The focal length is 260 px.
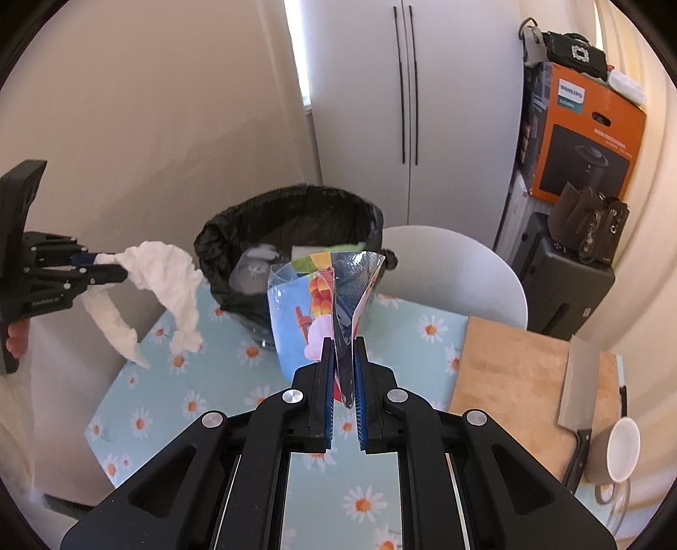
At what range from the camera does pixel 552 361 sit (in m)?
0.301

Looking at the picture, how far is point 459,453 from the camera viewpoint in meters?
0.061

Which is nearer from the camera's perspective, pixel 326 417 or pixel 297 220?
pixel 326 417

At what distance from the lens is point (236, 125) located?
0.593m

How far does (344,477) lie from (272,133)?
90.1 cm

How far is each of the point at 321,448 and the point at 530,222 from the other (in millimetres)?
1118

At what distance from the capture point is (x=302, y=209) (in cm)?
43.4

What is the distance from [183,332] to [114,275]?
9.1cm

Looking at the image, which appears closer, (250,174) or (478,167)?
(250,174)

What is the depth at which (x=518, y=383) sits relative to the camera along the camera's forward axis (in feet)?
0.970

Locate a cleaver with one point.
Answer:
[577, 393]

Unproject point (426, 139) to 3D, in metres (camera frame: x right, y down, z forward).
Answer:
(0.400, -0.644, 1.008)

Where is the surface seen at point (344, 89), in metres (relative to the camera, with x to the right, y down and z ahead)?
(0.030, -0.891, 0.973)

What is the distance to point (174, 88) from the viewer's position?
0.382 metres

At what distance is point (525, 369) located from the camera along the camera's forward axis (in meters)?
0.307

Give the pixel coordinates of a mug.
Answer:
[617,453]

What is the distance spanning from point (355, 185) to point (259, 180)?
0.731 metres

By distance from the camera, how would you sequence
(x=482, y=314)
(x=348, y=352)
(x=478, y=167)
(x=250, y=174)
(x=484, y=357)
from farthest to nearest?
(x=478, y=167) > (x=250, y=174) > (x=482, y=314) > (x=484, y=357) > (x=348, y=352)

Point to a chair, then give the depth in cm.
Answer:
[448,270], 48.2 cm

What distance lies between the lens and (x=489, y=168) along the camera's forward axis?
3.153ft
